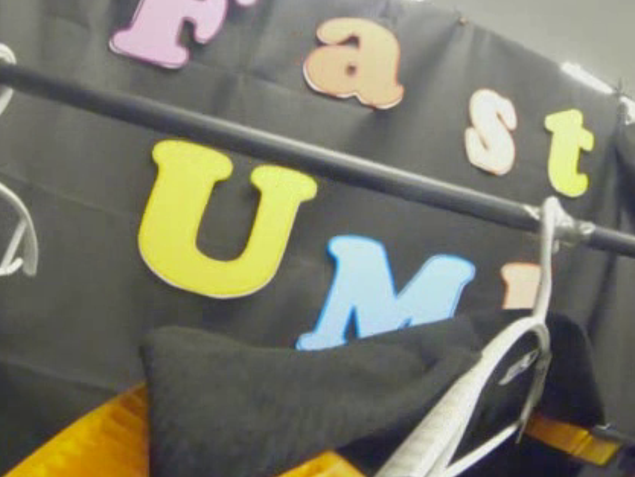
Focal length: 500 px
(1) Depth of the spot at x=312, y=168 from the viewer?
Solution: 27.4 cm.
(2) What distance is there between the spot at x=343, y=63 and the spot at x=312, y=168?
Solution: 88.7 cm.
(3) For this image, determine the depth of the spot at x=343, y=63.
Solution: 106.0 cm.
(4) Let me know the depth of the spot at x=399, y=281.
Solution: 107.5 cm.
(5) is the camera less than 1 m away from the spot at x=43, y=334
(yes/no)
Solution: Yes.
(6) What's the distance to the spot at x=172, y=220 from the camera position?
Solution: 89.6 cm.
